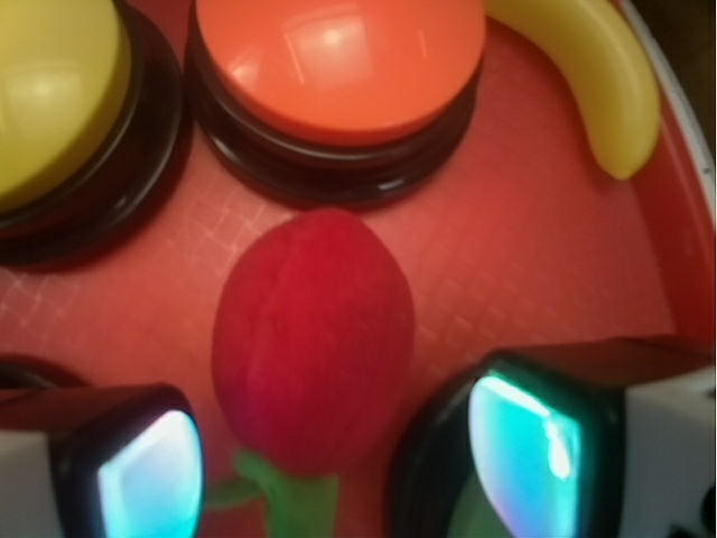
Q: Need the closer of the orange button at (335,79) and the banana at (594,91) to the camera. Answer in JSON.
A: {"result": "orange button"}
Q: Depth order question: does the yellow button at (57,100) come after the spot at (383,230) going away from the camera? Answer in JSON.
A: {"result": false}
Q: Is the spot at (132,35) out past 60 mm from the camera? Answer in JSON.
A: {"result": true}
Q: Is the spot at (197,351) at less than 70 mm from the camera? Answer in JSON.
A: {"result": false}
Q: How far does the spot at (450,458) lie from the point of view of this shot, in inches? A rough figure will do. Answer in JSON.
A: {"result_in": 4}
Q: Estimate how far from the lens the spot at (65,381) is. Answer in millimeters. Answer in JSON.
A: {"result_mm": 96}
